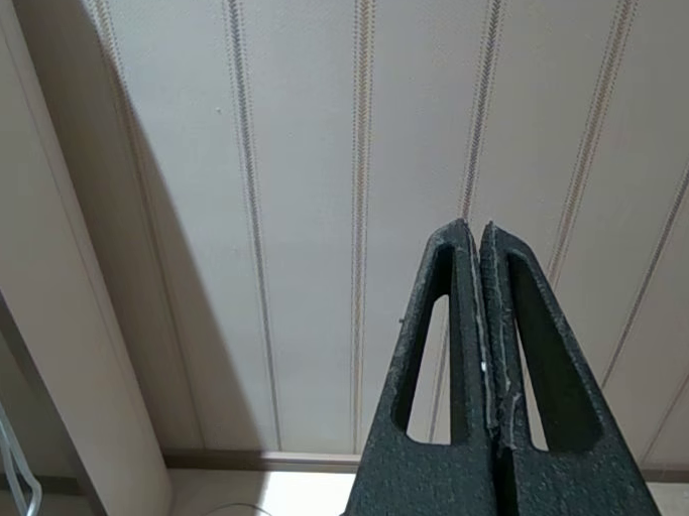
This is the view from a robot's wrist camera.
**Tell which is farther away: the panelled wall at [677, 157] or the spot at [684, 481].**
The spot at [684, 481], I'd say.

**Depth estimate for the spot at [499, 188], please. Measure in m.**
The camera is 0.693 m from the spot at [499, 188].

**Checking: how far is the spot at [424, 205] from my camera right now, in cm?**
Approximately 72.6 cm.

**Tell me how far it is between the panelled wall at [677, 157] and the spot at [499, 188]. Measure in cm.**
roughly 18.1 cm

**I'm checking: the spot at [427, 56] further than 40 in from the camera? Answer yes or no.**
No

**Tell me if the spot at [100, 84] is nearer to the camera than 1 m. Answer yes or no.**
Yes

